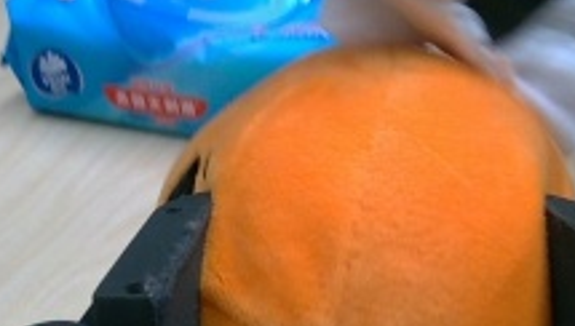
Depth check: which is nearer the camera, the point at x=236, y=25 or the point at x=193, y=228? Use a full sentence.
Checking the point at x=236, y=25 against the point at x=193, y=228, the one with less depth is the point at x=193, y=228.
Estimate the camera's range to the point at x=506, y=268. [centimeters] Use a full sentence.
In this image, the depth of the point at x=506, y=268 is roughly 8.0 cm.
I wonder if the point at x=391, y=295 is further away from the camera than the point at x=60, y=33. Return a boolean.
False
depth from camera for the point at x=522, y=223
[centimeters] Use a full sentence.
The depth at the point at x=522, y=223 is 8.4 cm.
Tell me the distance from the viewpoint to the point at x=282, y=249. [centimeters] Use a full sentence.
The point at x=282, y=249 is at a depth of 8.0 cm.
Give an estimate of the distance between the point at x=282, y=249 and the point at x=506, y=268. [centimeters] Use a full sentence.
Taking depth into account, the point at x=282, y=249 and the point at x=506, y=268 are 3.2 cm apart.
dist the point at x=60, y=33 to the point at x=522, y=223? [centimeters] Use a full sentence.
The point at x=60, y=33 and the point at x=522, y=223 sit about 29.5 cm from each other.
